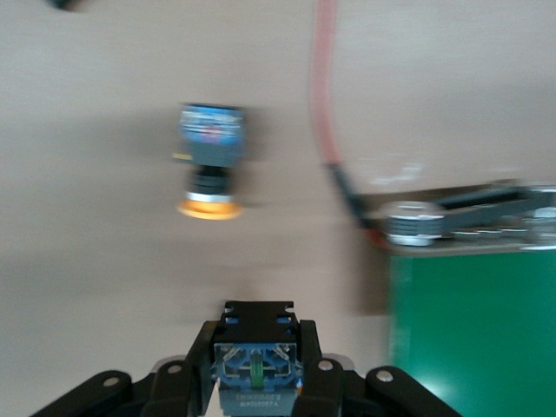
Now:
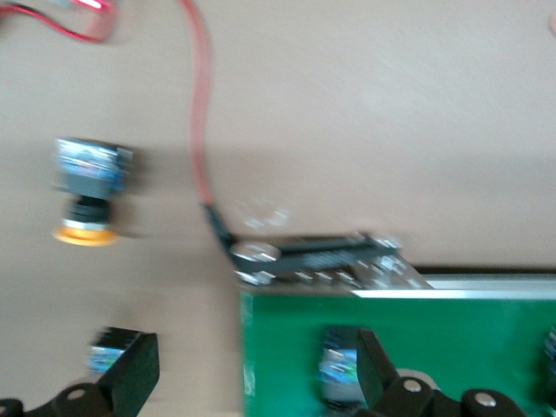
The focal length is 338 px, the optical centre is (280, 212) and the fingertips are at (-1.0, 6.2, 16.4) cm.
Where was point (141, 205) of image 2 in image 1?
[259, 171]
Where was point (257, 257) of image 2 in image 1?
[422, 216]
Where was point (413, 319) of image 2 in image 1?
out of view
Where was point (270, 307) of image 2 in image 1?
[432, 270]
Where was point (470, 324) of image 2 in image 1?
out of view
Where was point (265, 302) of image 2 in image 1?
[425, 265]
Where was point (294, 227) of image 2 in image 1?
[427, 181]
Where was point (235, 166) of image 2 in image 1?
[363, 119]
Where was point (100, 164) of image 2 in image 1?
[225, 129]
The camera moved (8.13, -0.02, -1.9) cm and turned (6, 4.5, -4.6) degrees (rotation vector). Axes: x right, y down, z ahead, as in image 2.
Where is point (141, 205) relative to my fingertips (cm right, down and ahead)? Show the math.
In image 1: (259, 171)
Lens distortion: small
With the camera's turn undone = (259, 171) rotated by (-6, -4.5, 4.6) degrees = (234, 204)
Parallax in x = 234 - 141 = 93 px
Pixels from centre = 234 - 280 = -46 px
Depth = (focal length * move right - pixels from centre * move ahead) / parallax = (338 * 8.13 - (-46) * (-1.9)) / 93 = (2747.94 - 87.4) / 93 = 2660.54 / 93 = 28.6 cm
Right of the camera = (x - centre x) * depth / focal length = (141 - 280) * 28.6 / 338 = -11.8 cm
Down from the camera = (y - centre y) * depth / focal length = (205 - 212) * 28.6 / 338 = -0.6 cm
From the fingertips = (right, down, depth) - fingertips = (-11.8, -0.6, 28.6) - (-1.0, 6.2, 16.4) = (-10.8, -6.8, 12.2) cm
Is that point where the fingertips would close? no
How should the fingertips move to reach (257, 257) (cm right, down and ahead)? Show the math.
In image 1: (422, 216)
Lens distortion: small
With the camera's turn undone = (422, 216) rotated by (-6, -4.5, 4.6) degrees = (391, 261)
Parallax in x = 391 - 257 = 134 px
Pixels from centre = 391 - 280 = 111 px
Depth = (focal length * move right - pixels from centre * move ahead) / parallax = (338 * 8.13 - 111 * (-1.9)) / 134 = (2747.94 - (-210.9)) / 134 = 2958.84 / 134 = 22.1 cm
Right of the camera = (x - centre x) * depth / focal length = (257 - 280) * 22.1 / 338 = -1.5 cm
Down from the camera = (y - centre y) * depth / focal length = (257 - 212) * 22.1 / 338 = 2.9 cm
From the fingertips = (right, down, depth) - fingertips = (-1.5, 2.9, 22.1) - (-1.0, 6.2, 16.4) = (-0.5, -3.3, 5.7) cm
Is that point where the fingertips would close? no
